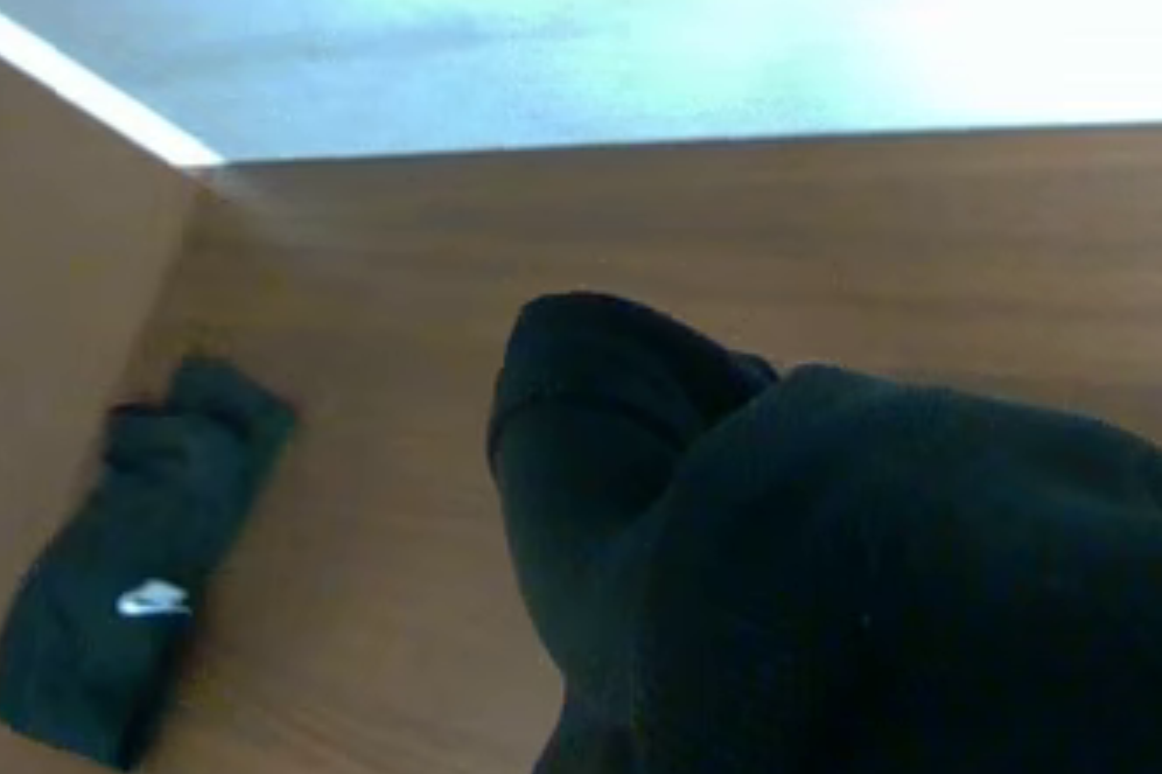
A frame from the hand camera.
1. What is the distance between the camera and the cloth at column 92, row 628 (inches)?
around 29.9 inches
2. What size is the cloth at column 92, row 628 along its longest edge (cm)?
around 27.8 centimetres
